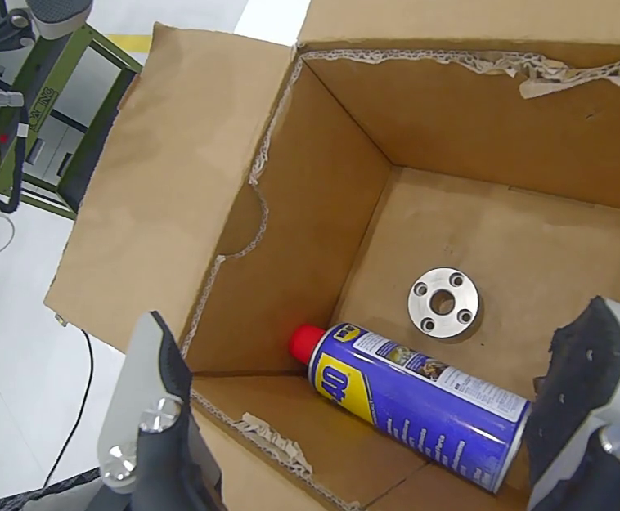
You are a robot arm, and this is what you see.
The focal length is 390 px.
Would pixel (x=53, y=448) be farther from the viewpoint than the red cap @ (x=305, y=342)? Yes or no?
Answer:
yes
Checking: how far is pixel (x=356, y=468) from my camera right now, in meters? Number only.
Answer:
0.213
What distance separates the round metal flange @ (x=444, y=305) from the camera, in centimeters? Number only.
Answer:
30.6
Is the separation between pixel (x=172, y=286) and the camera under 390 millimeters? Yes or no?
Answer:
yes
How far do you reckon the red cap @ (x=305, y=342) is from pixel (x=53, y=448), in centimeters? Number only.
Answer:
182.9
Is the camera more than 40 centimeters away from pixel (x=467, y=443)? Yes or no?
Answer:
no
